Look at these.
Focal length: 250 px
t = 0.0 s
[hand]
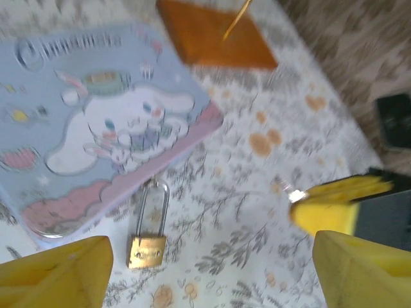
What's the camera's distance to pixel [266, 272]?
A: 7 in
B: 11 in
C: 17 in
B
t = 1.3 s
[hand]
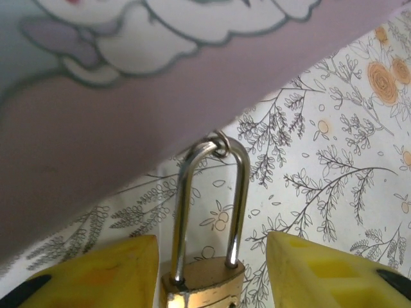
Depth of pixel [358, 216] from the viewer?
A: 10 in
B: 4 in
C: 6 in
C
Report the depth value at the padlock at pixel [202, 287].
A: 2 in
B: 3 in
B
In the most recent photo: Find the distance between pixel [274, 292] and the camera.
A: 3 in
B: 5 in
A
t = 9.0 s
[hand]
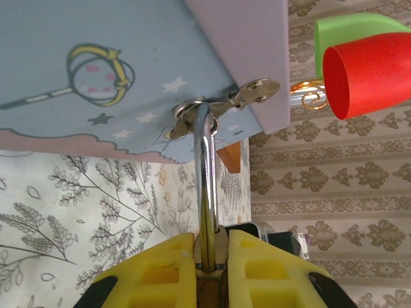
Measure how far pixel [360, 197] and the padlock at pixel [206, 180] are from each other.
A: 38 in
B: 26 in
B
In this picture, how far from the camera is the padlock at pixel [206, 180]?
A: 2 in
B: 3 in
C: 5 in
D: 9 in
B
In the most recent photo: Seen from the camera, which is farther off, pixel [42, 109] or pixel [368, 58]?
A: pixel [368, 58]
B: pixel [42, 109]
A
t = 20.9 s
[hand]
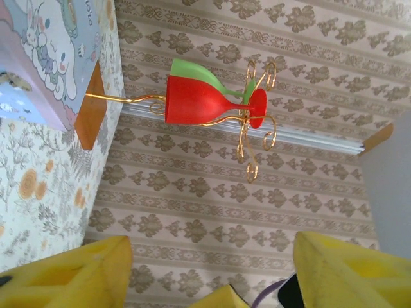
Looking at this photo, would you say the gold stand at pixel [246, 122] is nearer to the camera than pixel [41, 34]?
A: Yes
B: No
B
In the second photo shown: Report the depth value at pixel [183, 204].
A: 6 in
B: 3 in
B
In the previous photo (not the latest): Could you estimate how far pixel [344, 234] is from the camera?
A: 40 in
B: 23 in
B
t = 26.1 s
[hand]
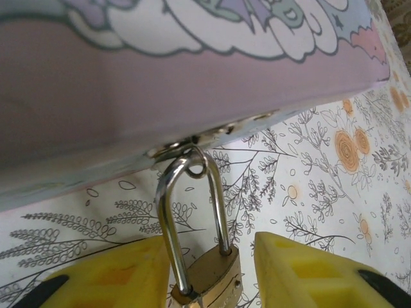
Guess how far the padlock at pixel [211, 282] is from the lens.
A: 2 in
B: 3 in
B
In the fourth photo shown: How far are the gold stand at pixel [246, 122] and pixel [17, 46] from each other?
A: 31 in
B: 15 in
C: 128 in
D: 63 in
B
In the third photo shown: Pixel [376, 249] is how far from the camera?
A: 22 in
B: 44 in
A
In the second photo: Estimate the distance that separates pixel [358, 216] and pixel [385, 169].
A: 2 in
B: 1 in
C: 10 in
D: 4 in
A
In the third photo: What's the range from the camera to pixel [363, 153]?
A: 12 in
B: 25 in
B
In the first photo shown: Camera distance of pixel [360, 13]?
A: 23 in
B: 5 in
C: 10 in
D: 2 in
A
